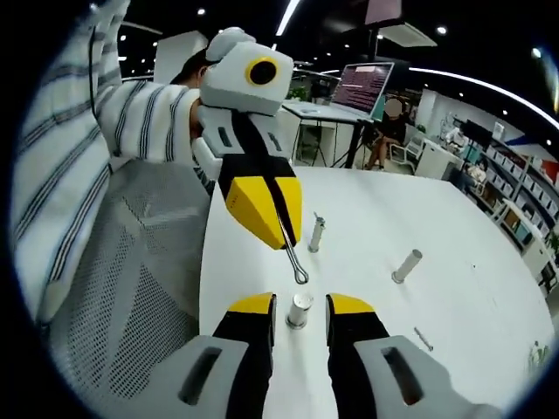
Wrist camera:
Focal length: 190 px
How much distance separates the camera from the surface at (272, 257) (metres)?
0.278 m

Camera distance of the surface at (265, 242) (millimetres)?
107 mm

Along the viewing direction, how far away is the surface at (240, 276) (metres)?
0.245 m

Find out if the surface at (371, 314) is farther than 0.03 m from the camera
yes

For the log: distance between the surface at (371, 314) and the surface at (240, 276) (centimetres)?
21.0 cm

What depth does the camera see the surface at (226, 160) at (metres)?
0.109 m

